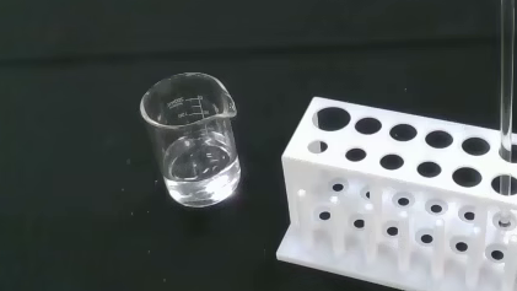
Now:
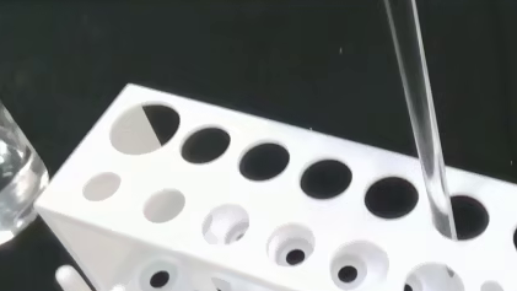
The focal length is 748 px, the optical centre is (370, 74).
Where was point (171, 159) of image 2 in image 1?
[351, 132]
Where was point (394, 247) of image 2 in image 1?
[482, 168]
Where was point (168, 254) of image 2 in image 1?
[362, 177]
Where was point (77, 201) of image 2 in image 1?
[307, 153]
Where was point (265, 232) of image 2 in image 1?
[414, 164]
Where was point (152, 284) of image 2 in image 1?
[320, 218]
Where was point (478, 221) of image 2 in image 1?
out of view
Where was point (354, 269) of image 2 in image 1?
[439, 206]
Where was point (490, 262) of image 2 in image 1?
out of view
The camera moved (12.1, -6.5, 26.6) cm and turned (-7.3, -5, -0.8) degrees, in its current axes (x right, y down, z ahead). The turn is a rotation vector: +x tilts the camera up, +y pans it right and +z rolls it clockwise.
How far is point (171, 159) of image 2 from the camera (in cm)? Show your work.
In image 1: (351, 132)
Lens distortion: small
Corrected for the turn = (351, 132) rotated by (7.3, 5, 0.8) degrees = (416, 37)
Parallax in x = 416 - 171 = 245 px
Pixels from centre = 416 - 370 = 46 px
Depth = (focal length * move right - pixels from centre * move ahead) / parallax = (748 * 12.1 - 46 * 26.6) / 245 = (9050.8 - 1223.6) / 245 = 7827.2 / 245 = 31.9 cm
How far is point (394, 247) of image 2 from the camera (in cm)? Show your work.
In image 1: (482, 168)
Lens distortion: small
Corrected for the turn = (482, 168) rotated by (7.3, 5, 0.8) degrees = (548, 75)
Parallax in y = 75 - 247 = -172 px
Pixels from centre = 75 - 74 = 1 px
Depth = (focal length * move down - pixels from centre * move ahead) / parallax = (748 * (-6.5) - 1 * 26.6) / (-172) = (-4862 - 26.6) / (-172) = -4888.6 / (-172) = 28.4 cm
